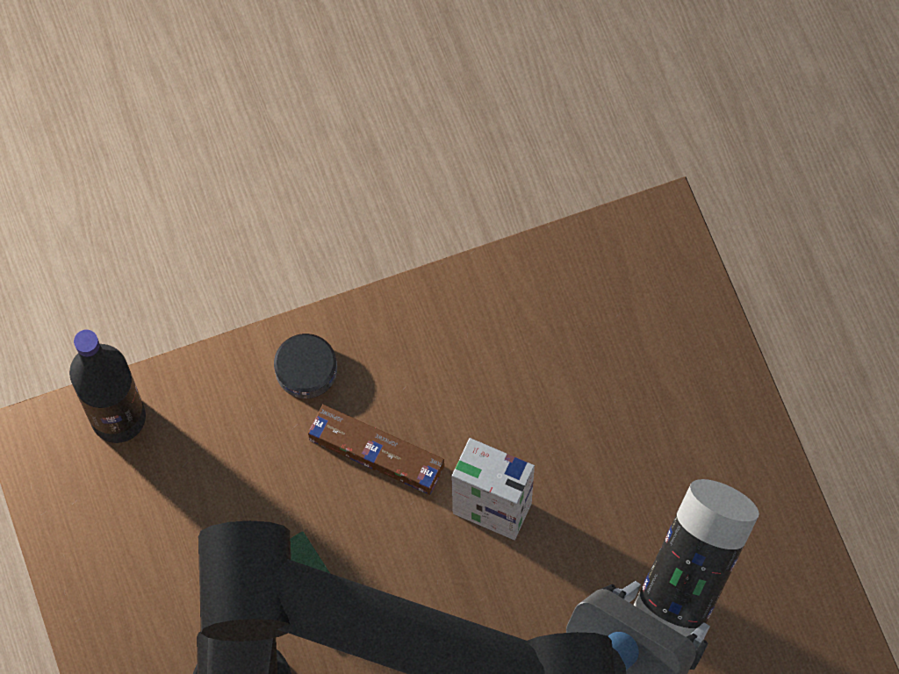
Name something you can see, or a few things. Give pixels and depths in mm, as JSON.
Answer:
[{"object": "box", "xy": [492, 489], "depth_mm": 3185}]

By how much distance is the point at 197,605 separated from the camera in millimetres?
3315

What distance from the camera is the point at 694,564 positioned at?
115.67 inches

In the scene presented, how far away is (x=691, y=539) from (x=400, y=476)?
54.2 centimetres

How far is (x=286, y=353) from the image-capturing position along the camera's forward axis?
11.153 ft

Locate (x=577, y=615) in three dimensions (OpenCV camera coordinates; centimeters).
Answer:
(14.8, 32.2, 288.9)

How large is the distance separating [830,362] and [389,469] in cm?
132.7

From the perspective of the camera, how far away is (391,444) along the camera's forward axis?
3.353 metres

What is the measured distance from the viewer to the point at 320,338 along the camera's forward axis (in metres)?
3.409

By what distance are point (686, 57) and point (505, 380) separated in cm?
139.3

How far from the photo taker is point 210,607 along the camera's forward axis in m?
2.708

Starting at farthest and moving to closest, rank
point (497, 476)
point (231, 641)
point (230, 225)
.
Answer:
1. point (230, 225)
2. point (497, 476)
3. point (231, 641)

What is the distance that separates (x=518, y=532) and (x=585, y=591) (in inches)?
4.69

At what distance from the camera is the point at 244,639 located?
9.093 feet

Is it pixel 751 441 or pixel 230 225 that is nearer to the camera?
pixel 751 441

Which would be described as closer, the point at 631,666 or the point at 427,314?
the point at 631,666

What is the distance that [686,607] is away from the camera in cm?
296.0

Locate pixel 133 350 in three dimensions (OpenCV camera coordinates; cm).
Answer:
(-56.1, 2.4, 444.5)
